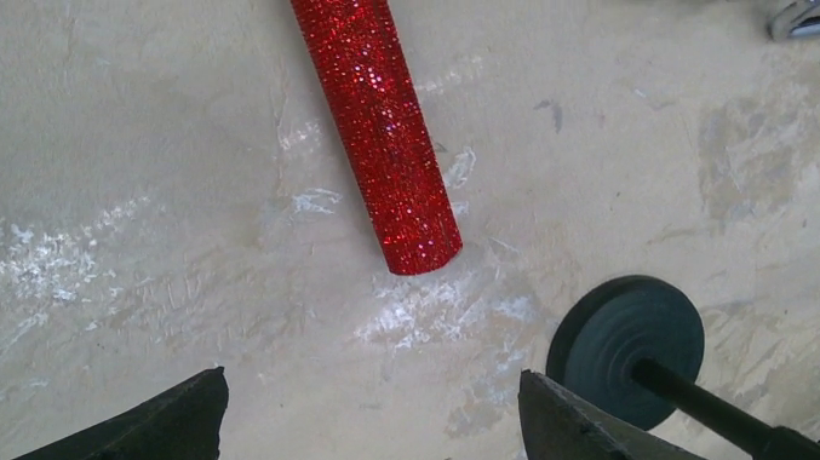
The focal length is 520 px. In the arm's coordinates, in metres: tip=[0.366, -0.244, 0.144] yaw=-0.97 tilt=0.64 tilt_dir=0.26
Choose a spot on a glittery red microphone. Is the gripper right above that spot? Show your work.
Glittery red microphone: at (348, 28)
Going straight down, the gripper lands at: (319, 280)
Error right in the picture ≈ 0.009 m
Error up in the picture ≈ 0.112 m
Picture right, in the arm's axes = (cos(yaw), sin(yaw)) = (cos(-0.97), sin(-0.97)) = (0.565, -0.825)
Picture up, in the arm's axes = (-sin(yaw), cos(yaw)) = (0.825, 0.565)
Move = error right × picture right + error up × picture up = 0.009 × (0.565, -0.825) + 0.112 × (0.825, 0.565) = (0.097, 0.056) m
Target = tip + move = (0.366, -0.244) + (0.097, 0.056) = (0.463, -0.188) m
Length of the move = √(0.097² + 0.056²) = 0.112 m
Lined up (within 0.02 m)? 0.112 ≥ 0.02, so no
